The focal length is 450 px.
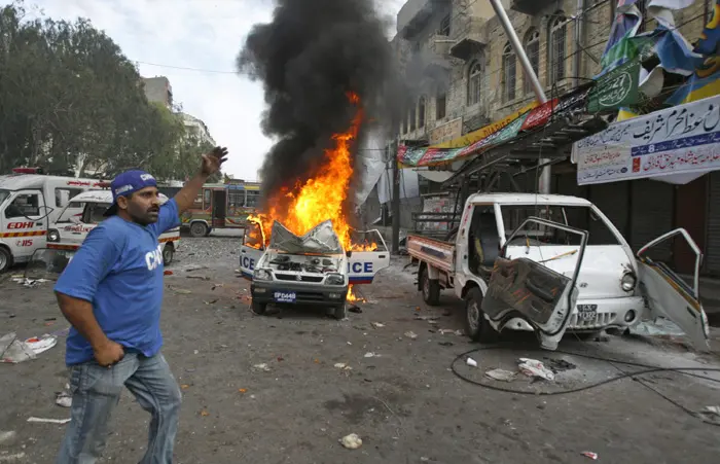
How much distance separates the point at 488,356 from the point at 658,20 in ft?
23.3

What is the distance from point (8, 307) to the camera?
24.4 ft

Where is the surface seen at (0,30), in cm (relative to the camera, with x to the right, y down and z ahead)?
(-1619, -908, 2008)

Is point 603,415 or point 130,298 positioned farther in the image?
point 603,415

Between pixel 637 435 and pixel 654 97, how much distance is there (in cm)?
705

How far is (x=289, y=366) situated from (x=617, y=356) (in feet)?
12.7

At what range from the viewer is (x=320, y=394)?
13.8ft

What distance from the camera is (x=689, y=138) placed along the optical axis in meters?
6.73

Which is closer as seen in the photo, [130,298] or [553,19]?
[130,298]

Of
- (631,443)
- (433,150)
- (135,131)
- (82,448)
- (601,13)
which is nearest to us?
(82,448)

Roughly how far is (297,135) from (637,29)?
24.8 ft

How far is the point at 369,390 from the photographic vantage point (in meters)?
4.33

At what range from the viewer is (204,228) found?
22.5 metres

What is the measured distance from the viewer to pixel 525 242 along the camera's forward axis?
5.90m

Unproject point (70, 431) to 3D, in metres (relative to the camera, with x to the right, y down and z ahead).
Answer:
(-1.33, 0.92, 2.05)

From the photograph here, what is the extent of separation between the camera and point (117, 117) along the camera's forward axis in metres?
23.9

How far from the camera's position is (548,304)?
4.36 meters

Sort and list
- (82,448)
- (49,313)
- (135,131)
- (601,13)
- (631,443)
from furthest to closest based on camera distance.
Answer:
(135,131) → (601,13) → (49,313) → (631,443) → (82,448)

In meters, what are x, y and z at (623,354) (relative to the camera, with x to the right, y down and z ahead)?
(3.21, 1.49, 5.42)

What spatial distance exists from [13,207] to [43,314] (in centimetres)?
502

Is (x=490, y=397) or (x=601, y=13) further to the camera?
(x=601, y=13)

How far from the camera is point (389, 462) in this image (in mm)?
3070

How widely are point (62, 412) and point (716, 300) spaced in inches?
380
